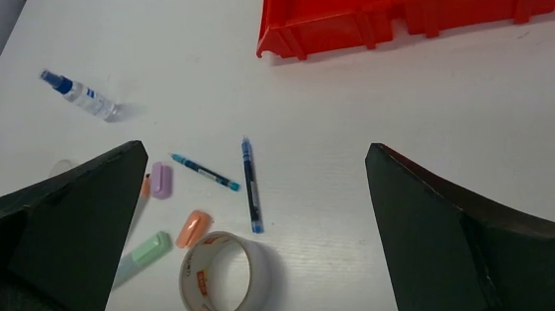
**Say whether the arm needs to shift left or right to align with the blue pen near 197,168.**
left

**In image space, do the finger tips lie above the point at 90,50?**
nope

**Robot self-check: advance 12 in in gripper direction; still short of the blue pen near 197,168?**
nope

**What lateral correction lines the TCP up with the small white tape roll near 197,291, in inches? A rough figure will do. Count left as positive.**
+3

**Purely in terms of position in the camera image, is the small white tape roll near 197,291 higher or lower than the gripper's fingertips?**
lower

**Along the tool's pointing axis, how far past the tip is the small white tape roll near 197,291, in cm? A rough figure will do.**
3

